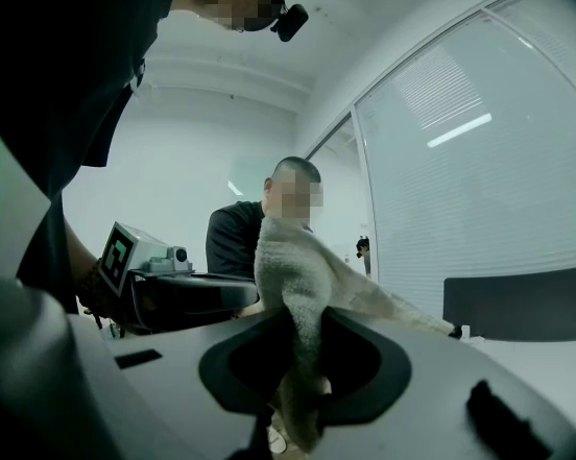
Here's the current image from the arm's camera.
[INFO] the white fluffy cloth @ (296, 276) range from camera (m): 0.10
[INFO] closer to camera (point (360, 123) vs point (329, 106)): point (360, 123)
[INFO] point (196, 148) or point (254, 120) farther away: point (254, 120)
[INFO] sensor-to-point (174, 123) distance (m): 1.82
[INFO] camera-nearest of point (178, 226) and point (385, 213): point (385, 213)
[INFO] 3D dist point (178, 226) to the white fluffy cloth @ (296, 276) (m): 2.17
